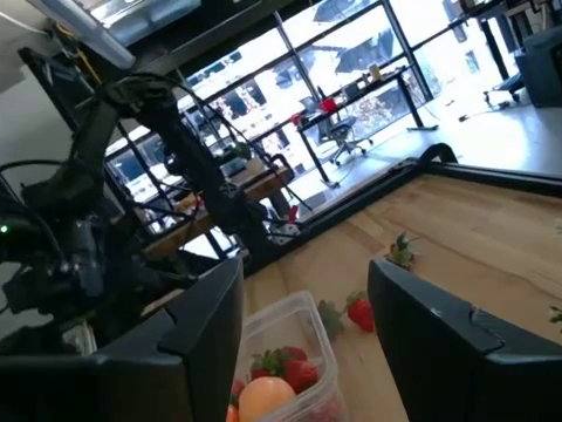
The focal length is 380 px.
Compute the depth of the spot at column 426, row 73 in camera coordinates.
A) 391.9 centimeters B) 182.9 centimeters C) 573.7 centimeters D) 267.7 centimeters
A
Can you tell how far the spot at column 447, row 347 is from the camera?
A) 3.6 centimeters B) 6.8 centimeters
B
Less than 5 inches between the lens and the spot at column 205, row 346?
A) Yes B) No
A
